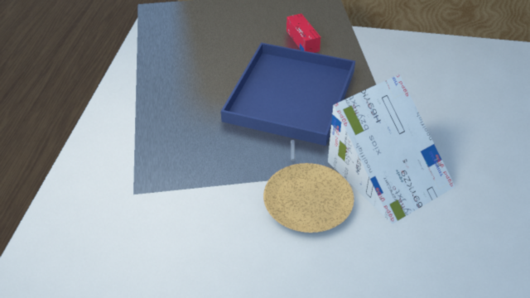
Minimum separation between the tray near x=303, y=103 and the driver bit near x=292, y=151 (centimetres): 0.8
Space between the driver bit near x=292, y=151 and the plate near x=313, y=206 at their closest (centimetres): 1.7
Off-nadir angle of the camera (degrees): 45
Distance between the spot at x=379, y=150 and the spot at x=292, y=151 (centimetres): 15.2
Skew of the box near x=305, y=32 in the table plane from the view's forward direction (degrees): 22
